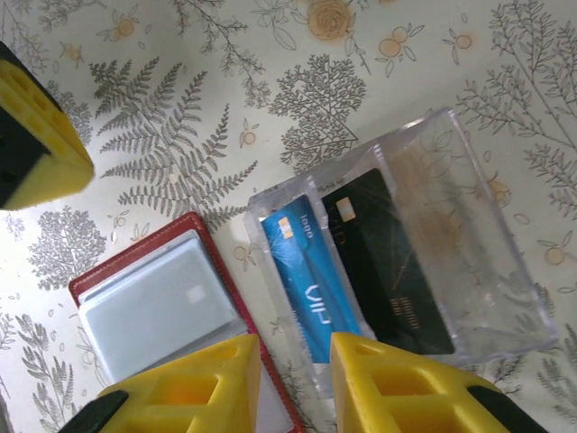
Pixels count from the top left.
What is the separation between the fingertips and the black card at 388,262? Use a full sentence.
Measured from the fingertips, the black card at 388,262 is 82 mm away.

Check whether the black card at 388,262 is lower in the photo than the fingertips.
No.

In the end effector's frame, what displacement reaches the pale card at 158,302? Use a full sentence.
In the end effector's frame, the offset from the fingertips to the pale card at 158,302 is 83 mm left, 69 mm down and 105 mm forward.

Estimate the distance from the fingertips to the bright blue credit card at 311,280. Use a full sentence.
The distance separating the bright blue credit card at 311,280 from the fingertips is 89 mm.

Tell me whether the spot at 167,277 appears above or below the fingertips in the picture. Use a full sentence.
The spot at 167,277 appears above the fingertips in the picture.

